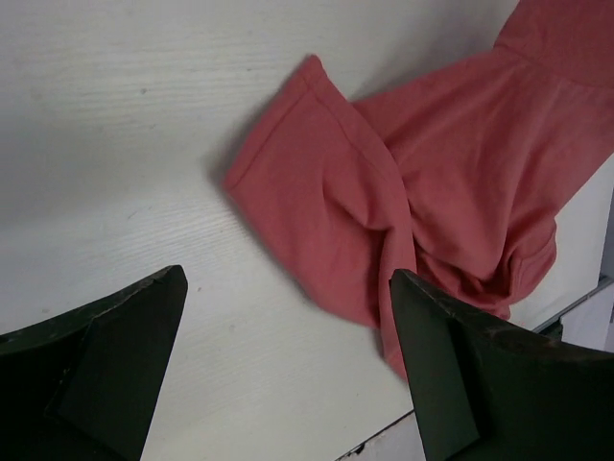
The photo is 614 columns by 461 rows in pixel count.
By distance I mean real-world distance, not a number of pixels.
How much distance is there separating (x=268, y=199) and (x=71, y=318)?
19.0 centimetres

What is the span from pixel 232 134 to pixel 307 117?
57 mm

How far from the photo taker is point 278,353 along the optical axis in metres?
0.328

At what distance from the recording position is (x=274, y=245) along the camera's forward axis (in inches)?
11.26

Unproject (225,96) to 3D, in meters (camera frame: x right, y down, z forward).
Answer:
(-0.050, -0.093, 0.253)

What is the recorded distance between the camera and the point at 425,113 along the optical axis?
0.310 metres

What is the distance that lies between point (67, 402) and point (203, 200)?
195 mm

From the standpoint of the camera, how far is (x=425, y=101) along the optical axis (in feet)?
1.012

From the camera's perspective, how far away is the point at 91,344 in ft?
0.280

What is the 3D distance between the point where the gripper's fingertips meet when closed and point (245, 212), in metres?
0.129

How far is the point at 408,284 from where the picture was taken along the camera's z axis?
12.7 cm

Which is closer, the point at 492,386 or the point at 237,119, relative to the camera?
the point at 492,386

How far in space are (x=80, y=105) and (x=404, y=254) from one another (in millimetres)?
269

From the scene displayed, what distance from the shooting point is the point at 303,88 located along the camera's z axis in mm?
272

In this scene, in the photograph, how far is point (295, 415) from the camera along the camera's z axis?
1.165ft

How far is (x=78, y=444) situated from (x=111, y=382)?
1.5 cm

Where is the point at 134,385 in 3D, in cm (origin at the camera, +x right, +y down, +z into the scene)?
(-4.8, 4.4, 10.8)

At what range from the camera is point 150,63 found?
0.225 metres

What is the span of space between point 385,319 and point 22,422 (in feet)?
1.063

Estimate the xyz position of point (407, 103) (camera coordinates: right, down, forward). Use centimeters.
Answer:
(8.8, -10.7, 30.7)

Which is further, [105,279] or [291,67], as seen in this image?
[291,67]

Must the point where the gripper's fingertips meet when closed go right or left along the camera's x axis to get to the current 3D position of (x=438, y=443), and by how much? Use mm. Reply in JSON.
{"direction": "right", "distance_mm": 42}

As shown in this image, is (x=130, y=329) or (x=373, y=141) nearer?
(x=130, y=329)

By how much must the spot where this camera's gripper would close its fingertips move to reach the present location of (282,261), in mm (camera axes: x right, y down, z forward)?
(-8, 5, 147)

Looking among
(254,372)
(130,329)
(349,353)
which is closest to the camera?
(130,329)

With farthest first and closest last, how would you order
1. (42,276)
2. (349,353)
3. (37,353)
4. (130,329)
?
(349,353)
(42,276)
(130,329)
(37,353)

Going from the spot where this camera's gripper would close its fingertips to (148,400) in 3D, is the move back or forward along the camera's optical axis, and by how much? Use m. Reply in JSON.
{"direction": "back", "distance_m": 0.032}
